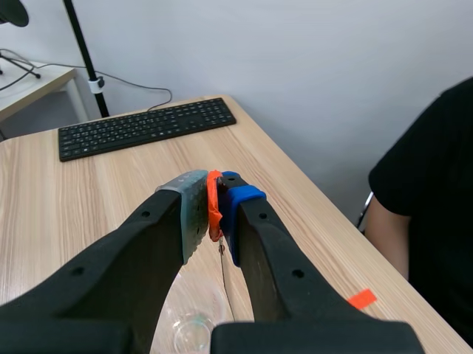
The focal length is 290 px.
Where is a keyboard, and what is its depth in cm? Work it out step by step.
Pixel: (94, 138)
Endpoints: (59, 145), (228, 108)
Size in pixels = sqrt((228 - 59)^2 + (145 - 108)^2) = 173 px
Actual size: about 41.4 cm
Depth = focal length * actual size / size in pixels = 290 * 41.4 / 173 = 69.4 cm
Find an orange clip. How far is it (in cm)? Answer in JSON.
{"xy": [365, 298], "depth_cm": 42.6}
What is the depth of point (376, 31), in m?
0.659
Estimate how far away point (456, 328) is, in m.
0.539
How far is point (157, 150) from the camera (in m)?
0.665
